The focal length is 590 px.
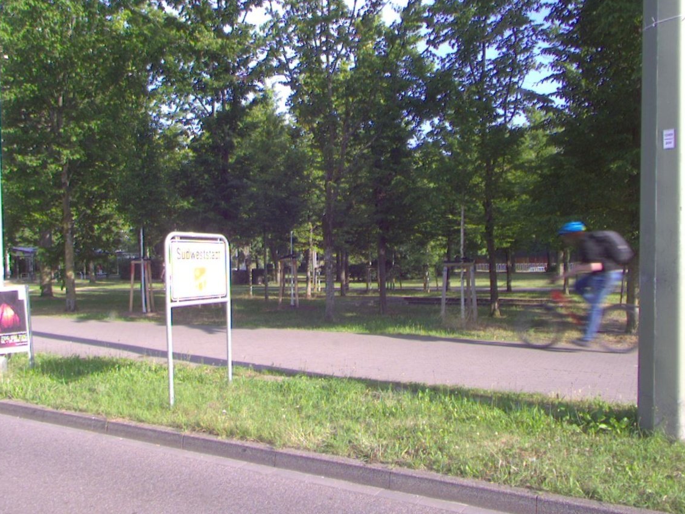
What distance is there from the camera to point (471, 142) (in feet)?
37.8

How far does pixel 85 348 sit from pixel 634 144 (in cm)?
1023

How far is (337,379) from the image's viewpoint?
698 centimetres

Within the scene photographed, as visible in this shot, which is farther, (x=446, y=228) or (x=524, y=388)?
(x=446, y=228)

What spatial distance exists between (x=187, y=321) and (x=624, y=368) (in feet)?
30.6

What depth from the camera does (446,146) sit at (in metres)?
11.6

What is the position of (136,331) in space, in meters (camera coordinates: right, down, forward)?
(-4.24, 1.48, 11.79)

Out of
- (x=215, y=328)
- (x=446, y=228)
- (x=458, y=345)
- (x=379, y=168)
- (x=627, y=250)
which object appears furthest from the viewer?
(x=446, y=228)

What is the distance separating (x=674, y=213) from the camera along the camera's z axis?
189 inches

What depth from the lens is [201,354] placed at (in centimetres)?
896

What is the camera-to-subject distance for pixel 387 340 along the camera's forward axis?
33.1 feet

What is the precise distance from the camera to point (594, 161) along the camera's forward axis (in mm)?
10515

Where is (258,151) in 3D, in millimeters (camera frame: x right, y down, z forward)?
(-1763, -2096, 12301)

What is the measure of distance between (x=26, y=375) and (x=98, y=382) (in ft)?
4.14

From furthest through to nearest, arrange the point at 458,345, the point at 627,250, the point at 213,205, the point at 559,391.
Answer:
the point at 213,205 > the point at 458,345 > the point at 627,250 > the point at 559,391

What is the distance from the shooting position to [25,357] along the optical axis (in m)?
8.64

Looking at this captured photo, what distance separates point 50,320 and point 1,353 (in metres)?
6.76

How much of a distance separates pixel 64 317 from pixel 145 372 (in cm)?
891

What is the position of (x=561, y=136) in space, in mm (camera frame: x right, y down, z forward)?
(3653, -1938, 10371)

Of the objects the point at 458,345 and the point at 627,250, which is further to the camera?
the point at 458,345

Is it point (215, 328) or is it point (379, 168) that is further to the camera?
point (379, 168)

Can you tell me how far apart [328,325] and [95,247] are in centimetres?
1008

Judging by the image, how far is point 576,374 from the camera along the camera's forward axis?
7270 millimetres
